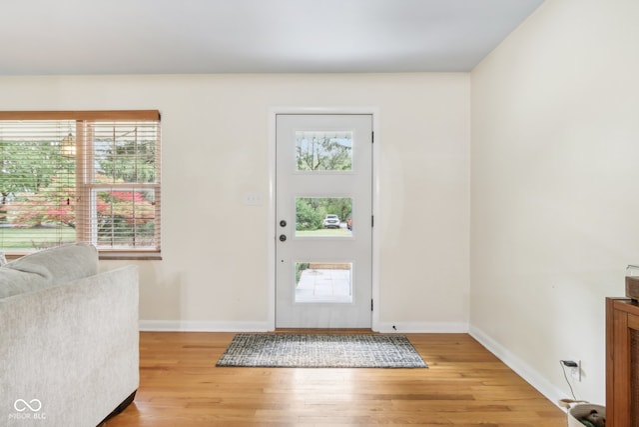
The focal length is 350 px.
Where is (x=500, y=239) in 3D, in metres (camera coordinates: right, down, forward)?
(1.37, 0.20, 2.65)

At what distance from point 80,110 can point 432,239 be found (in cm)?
345

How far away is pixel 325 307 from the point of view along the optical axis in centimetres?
326

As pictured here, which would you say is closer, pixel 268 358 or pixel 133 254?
pixel 268 358

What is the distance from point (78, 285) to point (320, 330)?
212cm

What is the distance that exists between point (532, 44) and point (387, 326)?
8.00 ft

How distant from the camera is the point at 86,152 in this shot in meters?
3.21

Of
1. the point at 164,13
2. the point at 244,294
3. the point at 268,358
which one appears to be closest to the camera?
the point at 164,13

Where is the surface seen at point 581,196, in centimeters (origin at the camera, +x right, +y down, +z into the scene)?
(136, -9, 182)

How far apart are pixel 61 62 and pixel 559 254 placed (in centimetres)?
393

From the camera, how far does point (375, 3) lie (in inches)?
81.7

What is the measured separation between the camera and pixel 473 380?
231cm

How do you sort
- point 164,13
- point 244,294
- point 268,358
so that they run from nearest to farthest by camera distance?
point 164,13 < point 268,358 < point 244,294

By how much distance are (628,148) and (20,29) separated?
142 inches

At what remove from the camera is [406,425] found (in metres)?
1.82

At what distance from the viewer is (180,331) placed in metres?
3.21

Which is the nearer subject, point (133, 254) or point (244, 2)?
point (244, 2)

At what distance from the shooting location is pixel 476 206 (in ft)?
10.0

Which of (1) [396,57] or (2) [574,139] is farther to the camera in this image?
(1) [396,57]

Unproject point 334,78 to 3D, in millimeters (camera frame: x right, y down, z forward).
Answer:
(142, -1235, 3205)

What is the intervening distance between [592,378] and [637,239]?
760mm

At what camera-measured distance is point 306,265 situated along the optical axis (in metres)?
3.27

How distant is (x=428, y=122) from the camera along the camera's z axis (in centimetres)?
320
